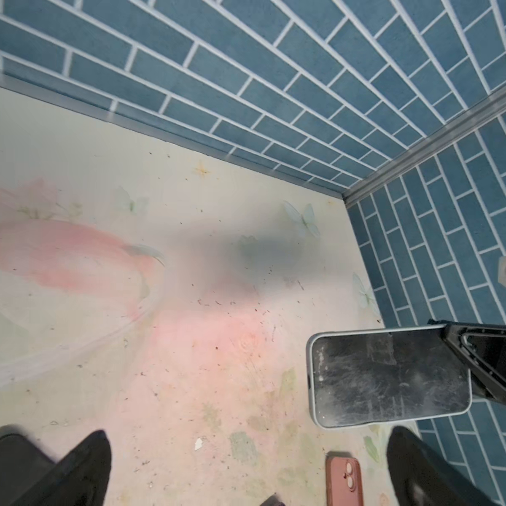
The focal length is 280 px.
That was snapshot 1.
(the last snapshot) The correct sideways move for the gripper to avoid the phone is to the left.
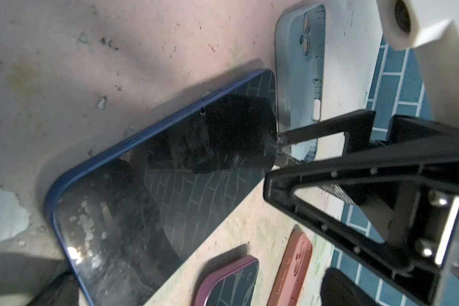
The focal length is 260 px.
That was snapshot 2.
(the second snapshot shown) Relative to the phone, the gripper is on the right.
